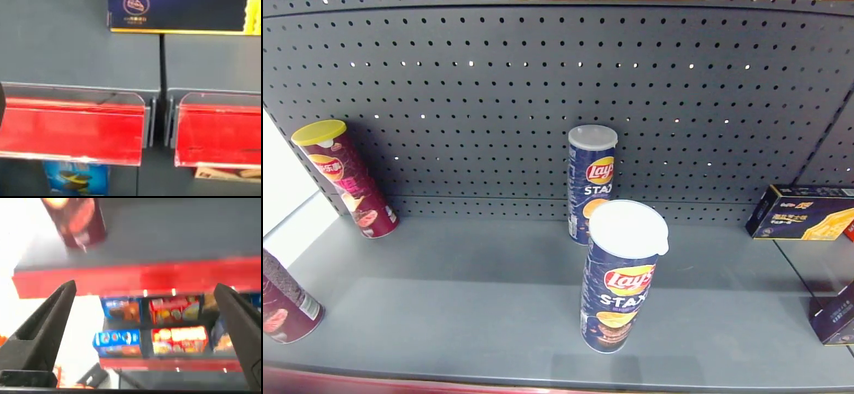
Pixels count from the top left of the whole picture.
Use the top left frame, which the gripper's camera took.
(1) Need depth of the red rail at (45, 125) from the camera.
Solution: It's 21.9 cm away.
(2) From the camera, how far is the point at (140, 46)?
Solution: About 24.4 cm.
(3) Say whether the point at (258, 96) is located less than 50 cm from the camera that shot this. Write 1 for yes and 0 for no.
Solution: 1
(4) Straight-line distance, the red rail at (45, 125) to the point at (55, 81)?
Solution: Estimated: 2.7 cm.
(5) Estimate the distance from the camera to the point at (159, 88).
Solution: The point at (159, 88) sits about 22.0 cm away.
